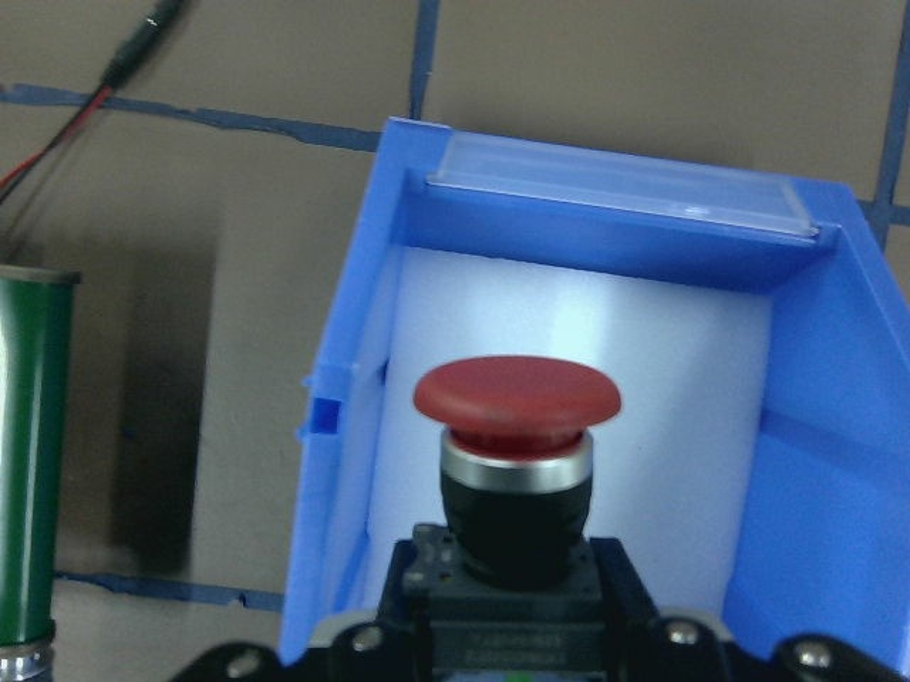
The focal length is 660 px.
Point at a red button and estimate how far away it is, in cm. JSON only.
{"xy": [504, 404], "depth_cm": 13.5}
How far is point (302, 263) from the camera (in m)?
0.329
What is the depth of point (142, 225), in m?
0.326
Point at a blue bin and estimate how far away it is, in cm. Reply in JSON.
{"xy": [819, 543], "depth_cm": 25.5}
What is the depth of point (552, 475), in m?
0.133
